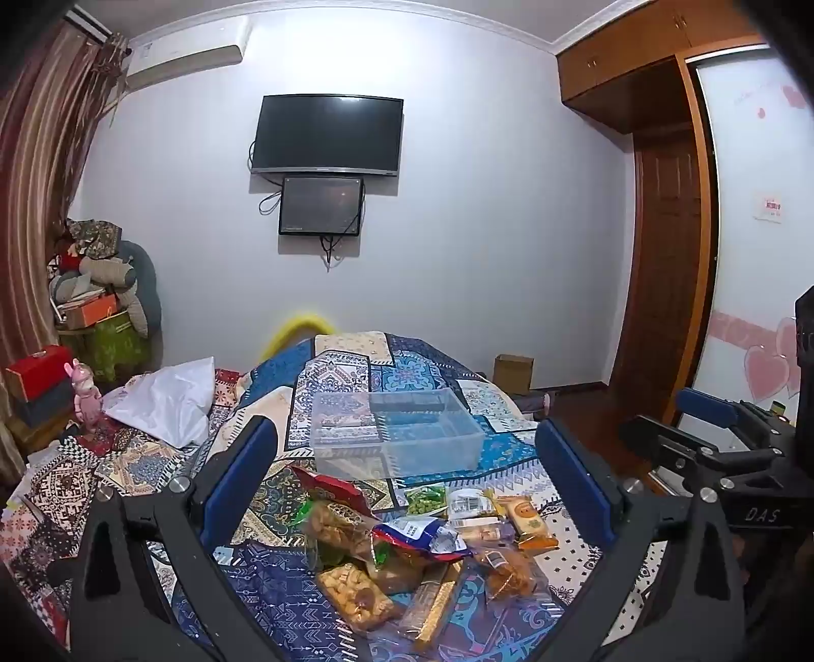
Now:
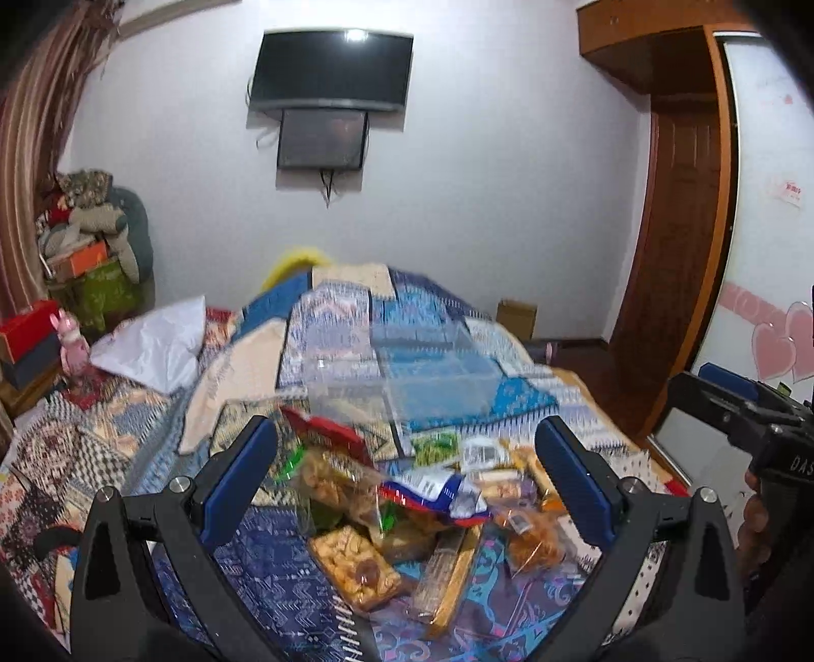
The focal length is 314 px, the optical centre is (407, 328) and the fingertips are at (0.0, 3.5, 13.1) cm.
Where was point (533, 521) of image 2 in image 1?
[509, 558]
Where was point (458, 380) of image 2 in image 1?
[448, 441]
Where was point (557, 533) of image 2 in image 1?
[531, 569]
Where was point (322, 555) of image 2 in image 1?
[328, 585]
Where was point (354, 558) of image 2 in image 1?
[354, 587]
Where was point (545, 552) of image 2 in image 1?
[516, 583]
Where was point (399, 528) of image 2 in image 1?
[390, 563]
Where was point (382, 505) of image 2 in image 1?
[376, 545]
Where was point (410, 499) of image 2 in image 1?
[397, 539]
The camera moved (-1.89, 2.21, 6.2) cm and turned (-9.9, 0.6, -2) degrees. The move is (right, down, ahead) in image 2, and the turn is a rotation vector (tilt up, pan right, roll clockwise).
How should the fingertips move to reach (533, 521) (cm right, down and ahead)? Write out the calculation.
In image 1: (509, 558)
Lens distortion: too large to triangulate
Estimated depth ≈ 22.5 cm
Right of the camera ≈ 11.3 cm
Down from the camera ≈ 17.2 cm
From the fingertips = (right, down, depth) - fingertips = (11.3, 17.2, 22.5) - (0.0, 3.5, 13.1) = (11.3, 13.7, 9.4) cm
Between the fingers? no
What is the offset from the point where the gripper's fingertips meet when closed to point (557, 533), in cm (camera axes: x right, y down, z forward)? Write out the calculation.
In image 1: (531, 569)
Lens distortion: too large to triangulate
Estimated depth ≈ 21.3 cm
Right of the camera ≈ 13.5 cm
Down from the camera ≈ 18.4 cm
From the fingertips = (right, down, depth) - fingertips = (13.5, 18.4, 21.3) - (0.0, 3.5, 13.1) = (13.5, 14.9, 8.2) cm
Between the fingers? no
